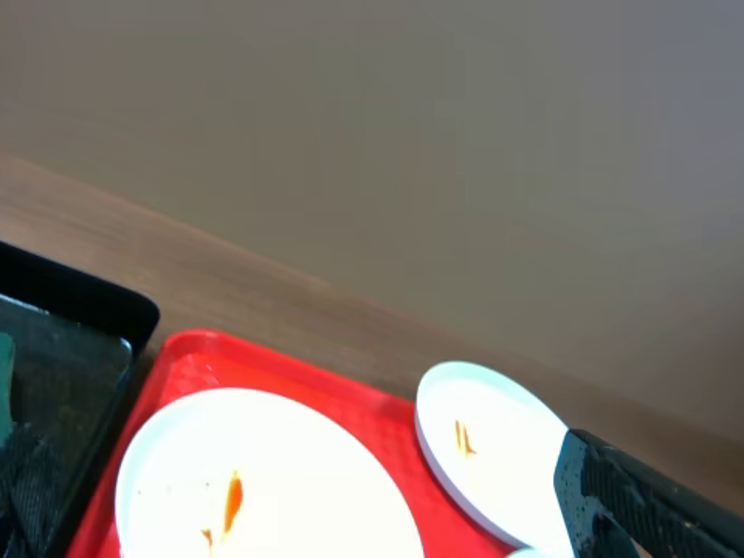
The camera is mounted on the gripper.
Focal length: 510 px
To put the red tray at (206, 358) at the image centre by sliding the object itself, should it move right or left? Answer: right
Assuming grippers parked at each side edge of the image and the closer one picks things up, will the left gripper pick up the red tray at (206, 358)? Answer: yes
